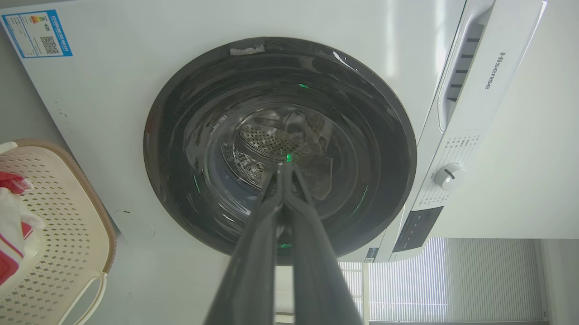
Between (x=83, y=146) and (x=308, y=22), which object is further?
(x=83, y=146)

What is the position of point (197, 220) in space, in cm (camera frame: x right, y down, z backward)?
(-20.0, 14.4, -48.5)

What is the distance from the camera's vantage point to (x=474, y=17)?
307mm

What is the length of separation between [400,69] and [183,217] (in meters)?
0.503

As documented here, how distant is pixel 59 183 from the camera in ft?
1.211

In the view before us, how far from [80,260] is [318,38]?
606 millimetres

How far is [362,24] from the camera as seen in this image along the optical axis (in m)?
0.311

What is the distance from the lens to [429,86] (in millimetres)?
358

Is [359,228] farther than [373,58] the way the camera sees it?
Yes

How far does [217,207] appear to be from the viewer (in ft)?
1.600

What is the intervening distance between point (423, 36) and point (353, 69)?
11.5 cm

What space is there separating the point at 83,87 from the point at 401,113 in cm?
56.5

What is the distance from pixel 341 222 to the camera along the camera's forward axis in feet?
1.578

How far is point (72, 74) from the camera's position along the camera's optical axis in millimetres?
386

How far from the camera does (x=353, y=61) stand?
12.71 inches

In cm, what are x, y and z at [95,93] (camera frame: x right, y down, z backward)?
(-36.0, -11.5, -40.1)

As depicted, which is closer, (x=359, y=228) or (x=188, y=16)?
(x=188, y=16)

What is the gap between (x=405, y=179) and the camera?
40.6 centimetres

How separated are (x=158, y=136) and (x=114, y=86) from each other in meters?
0.124

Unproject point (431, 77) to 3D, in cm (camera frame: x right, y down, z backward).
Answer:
(22.9, -12.4, -35.1)

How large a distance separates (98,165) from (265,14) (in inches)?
19.22
